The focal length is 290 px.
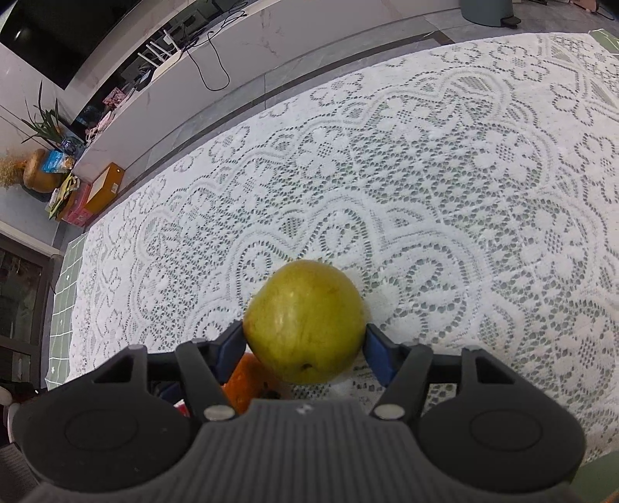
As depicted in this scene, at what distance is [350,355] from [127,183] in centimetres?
175.9

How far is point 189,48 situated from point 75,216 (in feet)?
4.548

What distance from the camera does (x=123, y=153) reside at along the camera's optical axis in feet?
4.657

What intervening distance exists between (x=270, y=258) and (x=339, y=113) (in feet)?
0.499

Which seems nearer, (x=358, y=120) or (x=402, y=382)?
(x=402, y=382)

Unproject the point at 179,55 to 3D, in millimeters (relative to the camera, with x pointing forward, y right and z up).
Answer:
(1039, -604, 984)

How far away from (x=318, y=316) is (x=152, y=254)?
264 mm

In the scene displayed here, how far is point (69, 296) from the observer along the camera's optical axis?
0.427 metres

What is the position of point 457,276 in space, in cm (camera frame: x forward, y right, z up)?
(15.8, 9.2, -0.9)

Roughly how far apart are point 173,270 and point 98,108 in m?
1.946

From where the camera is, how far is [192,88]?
116.0 cm

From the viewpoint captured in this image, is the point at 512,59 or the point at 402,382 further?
the point at 512,59

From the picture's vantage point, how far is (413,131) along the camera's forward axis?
0.677ft

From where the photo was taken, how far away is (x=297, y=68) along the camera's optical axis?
1.071m

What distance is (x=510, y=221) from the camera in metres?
0.150

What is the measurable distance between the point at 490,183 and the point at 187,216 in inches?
11.42

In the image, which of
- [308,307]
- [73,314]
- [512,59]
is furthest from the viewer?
[73,314]

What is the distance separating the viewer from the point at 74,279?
1.426ft

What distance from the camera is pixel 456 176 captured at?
0.590ft

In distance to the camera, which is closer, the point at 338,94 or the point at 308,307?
the point at 308,307

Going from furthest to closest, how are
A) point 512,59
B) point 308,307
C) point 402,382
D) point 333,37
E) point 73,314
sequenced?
point 333,37
point 73,314
point 512,59
point 308,307
point 402,382

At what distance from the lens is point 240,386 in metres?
0.150

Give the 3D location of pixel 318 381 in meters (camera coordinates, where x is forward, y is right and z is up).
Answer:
(0.127, 0.006, -0.056)
